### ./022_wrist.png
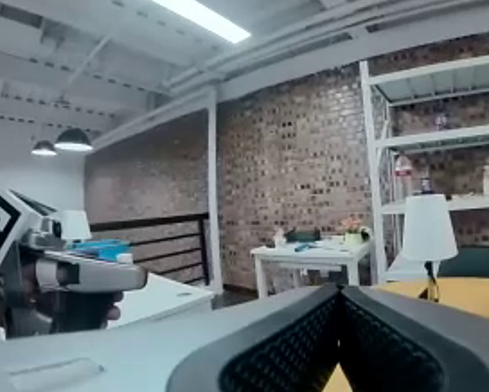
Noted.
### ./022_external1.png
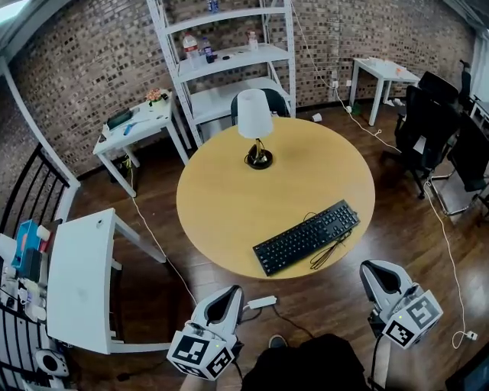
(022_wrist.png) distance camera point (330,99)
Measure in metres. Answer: approx. 2.42m
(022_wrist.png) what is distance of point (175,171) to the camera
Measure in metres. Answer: approx. 4.26m
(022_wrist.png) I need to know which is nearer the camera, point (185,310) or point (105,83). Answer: point (185,310)
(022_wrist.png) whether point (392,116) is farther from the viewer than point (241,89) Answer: no
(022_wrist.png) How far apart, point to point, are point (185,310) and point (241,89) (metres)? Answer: approx. 2.72m
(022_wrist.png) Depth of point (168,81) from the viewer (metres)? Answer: approx. 3.36m
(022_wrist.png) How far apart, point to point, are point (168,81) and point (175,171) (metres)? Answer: approx. 1.37m
